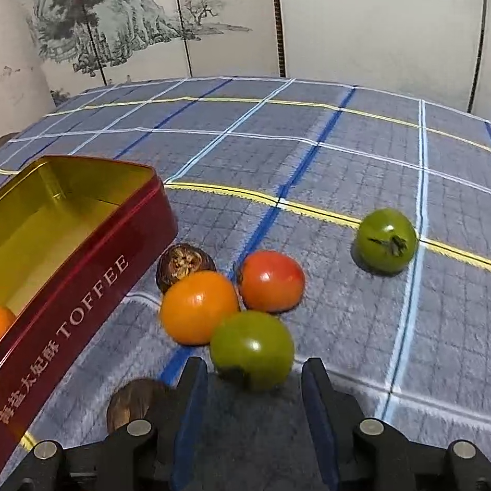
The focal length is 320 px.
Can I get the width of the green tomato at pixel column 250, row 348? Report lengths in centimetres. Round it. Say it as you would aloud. four centimetres
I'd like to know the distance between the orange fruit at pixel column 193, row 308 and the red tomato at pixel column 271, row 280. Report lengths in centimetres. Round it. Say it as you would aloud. four centimetres
